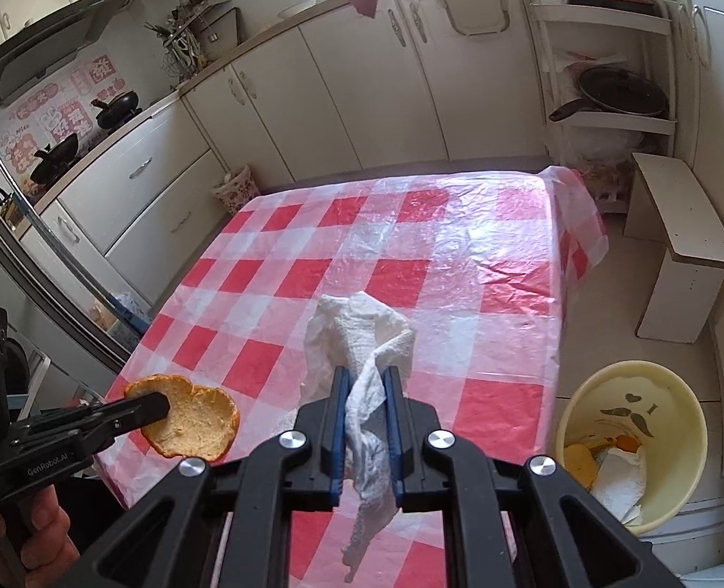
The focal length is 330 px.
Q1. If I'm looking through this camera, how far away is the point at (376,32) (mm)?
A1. 795 mm

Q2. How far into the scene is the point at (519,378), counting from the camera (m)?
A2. 0.193 m

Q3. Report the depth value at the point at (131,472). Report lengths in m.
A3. 0.244 m

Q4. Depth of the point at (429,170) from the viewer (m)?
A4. 1.162 m

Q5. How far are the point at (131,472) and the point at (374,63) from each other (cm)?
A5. 119.7 cm

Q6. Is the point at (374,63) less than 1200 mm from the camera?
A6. yes

